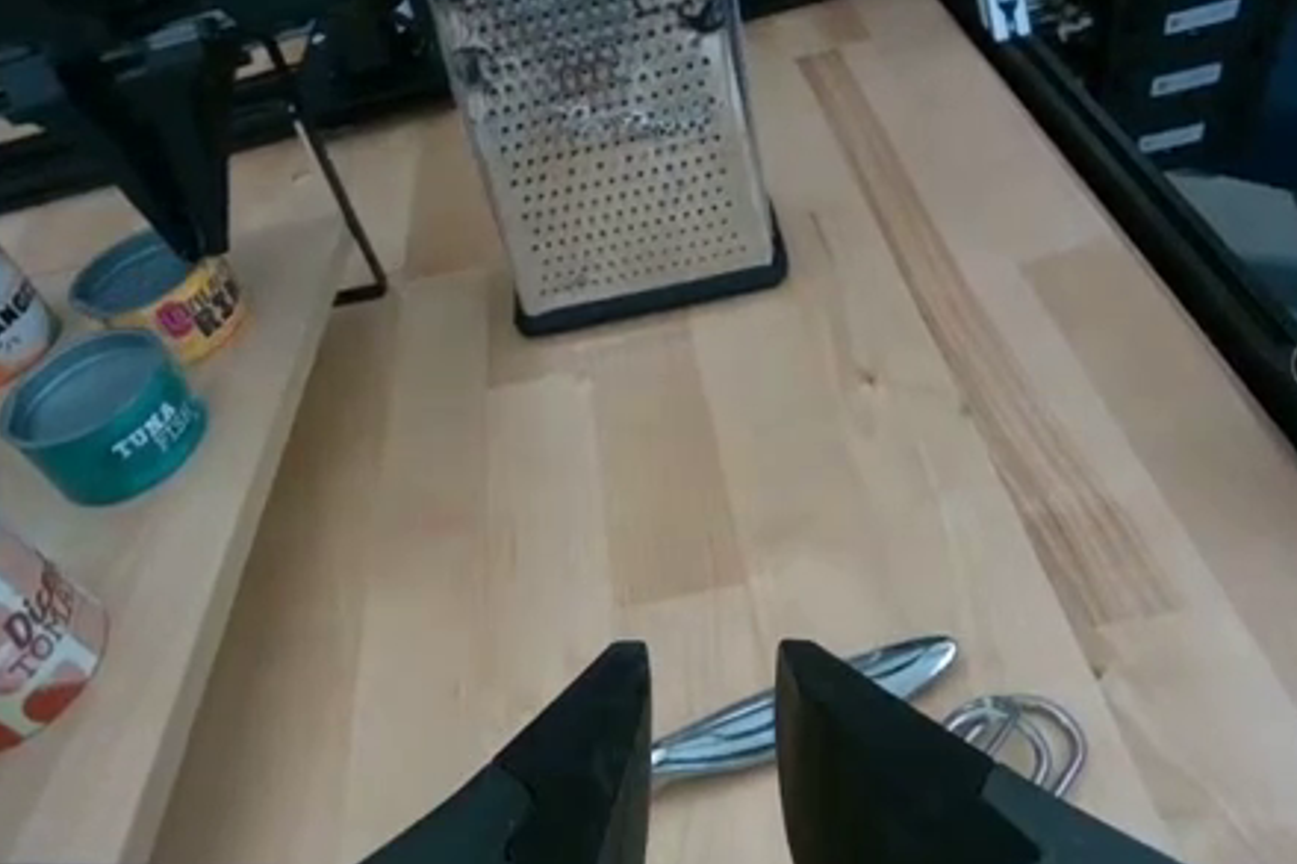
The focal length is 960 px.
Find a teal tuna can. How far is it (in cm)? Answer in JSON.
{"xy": [101, 414], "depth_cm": 35.2}
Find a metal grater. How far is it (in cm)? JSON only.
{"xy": [593, 54], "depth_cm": 35.9}
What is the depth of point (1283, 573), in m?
0.289
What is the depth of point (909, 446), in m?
0.353
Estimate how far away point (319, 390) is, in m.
0.453
